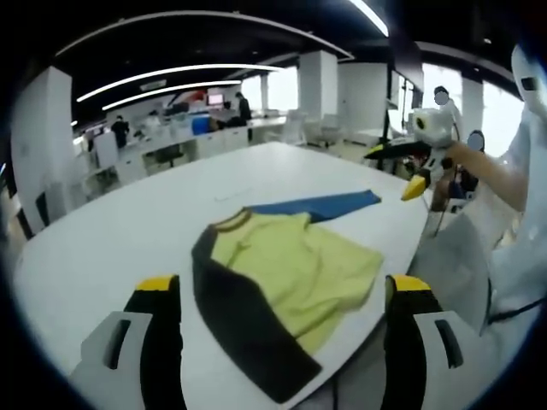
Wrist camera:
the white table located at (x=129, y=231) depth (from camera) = 44 cm.
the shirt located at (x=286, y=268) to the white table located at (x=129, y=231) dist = 52 cm.
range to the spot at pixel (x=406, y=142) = 29 cm.
